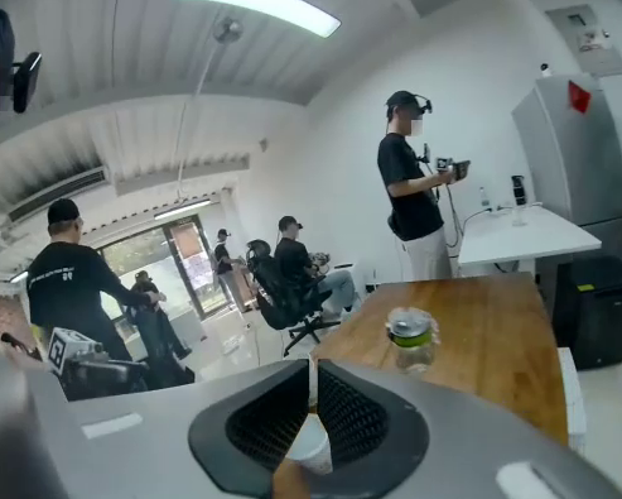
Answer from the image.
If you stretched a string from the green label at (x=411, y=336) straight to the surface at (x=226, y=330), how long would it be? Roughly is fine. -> 347 centimetres
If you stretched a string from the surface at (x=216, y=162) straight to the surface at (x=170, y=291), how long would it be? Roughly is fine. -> 315 centimetres
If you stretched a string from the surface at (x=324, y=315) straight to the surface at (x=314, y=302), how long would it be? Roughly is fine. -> 61 centimetres
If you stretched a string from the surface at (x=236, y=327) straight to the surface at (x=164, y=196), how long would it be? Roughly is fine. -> 308 centimetres
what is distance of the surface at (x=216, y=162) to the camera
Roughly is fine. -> 318 centimetres
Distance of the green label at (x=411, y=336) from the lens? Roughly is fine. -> 23 centimetres
